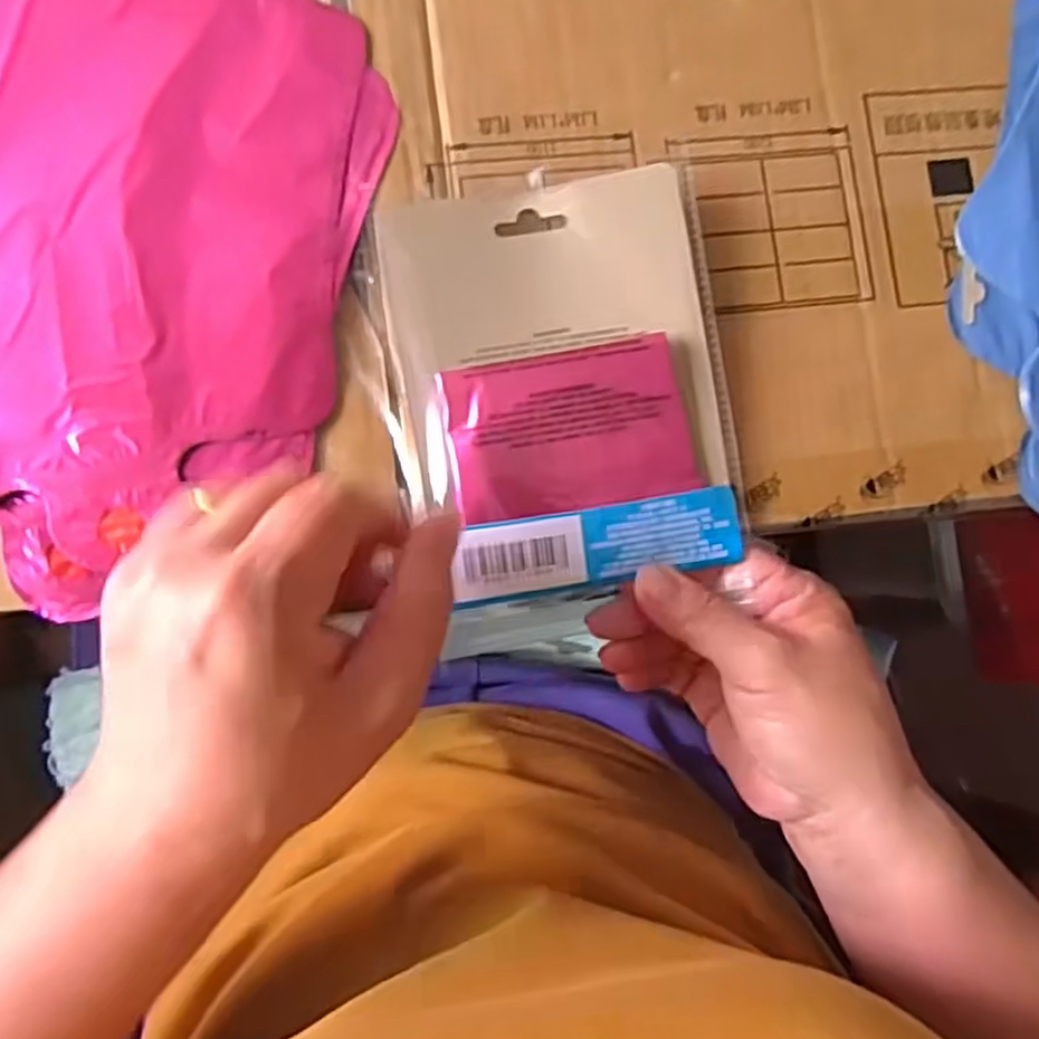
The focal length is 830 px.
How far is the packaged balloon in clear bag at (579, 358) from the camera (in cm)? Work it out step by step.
Endpoints: (528, 191), (593, 585)
True span: about 14.9 cm
Span in pixels = sqrt((593 - 528)^2 + (585 - 191)^2) = 399 px
Depth = focal length * true span / span in pixels = 830 * 14.9 / 399 = 31.0 cm
